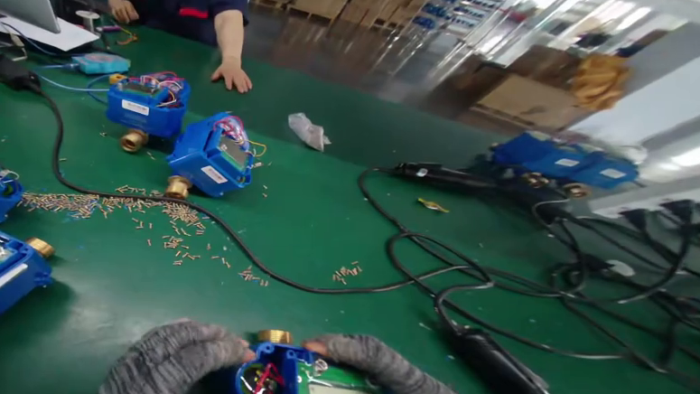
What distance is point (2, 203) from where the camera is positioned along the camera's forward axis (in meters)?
0.16

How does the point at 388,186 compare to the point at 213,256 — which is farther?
the point at 388,186

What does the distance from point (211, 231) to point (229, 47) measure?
2.562 ft

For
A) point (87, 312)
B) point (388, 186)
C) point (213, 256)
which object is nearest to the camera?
point (87, 312)

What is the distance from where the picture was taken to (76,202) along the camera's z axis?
25.3 centimetres

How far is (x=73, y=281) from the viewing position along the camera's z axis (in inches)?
7.61

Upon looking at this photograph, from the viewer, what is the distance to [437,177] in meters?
0.72

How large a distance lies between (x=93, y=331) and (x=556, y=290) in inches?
27.00

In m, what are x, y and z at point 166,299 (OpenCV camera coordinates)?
(-0.175, 0.141, 0.238)

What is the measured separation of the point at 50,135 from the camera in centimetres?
31.0

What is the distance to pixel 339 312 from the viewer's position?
13.85 inches

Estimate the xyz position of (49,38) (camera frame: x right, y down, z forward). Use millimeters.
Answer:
(-615, -488, 452)

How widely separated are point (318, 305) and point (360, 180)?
0.36 metres

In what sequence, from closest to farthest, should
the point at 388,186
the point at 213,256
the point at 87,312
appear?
the point at 87,312 < the point at 213,256 < the point at 388,186

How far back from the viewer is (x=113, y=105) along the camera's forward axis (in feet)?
1.07

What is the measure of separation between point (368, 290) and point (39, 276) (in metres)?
0.38

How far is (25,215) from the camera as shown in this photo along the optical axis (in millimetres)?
206

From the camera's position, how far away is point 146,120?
350mm

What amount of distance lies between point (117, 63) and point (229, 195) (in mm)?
543

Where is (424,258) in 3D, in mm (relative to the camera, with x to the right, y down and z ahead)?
(101, 125, 516)

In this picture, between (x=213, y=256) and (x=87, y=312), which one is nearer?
(x=87, y=312)

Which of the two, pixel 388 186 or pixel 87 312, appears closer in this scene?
pixel 87 312

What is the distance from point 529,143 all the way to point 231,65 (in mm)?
767
